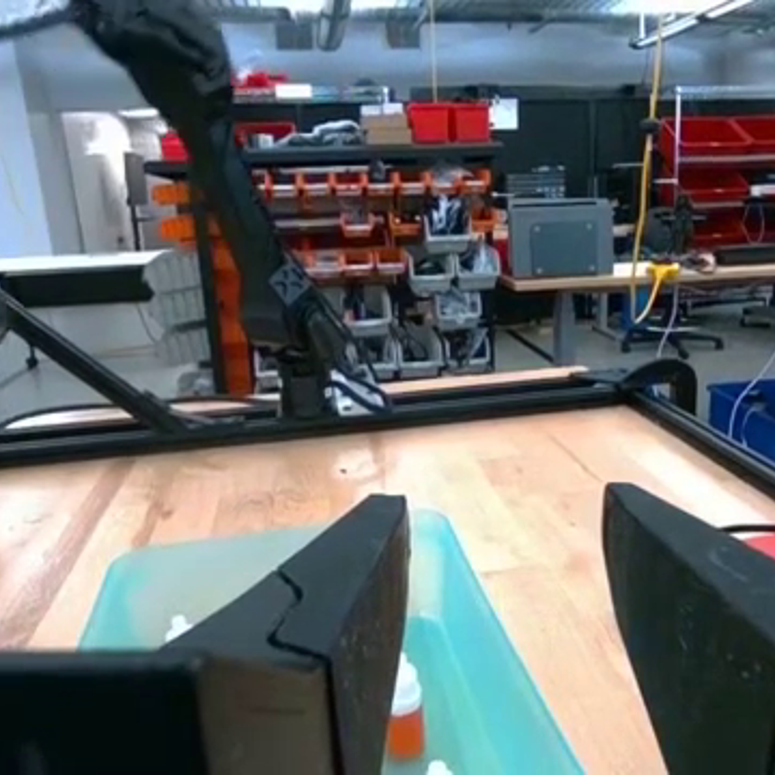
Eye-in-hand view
Operator: Estimate how far the bottle @ (410,728) sits to the left or right of the gripper tips.
(A) right: 1 inch
(B) left: 1 inch
Robot: (B)
Operator: Looking at this wrist-camera photo, should the end effector go up or down to be pointed right at the bottle @ (410,728)?
(A) up
(B) down
Robot: (B)
Operator: Is the gripper going to be short of the bottle @ (410,728) even after moving 4 inches in the direction it points?
(A) Yes
(B) No
Robot: (A)
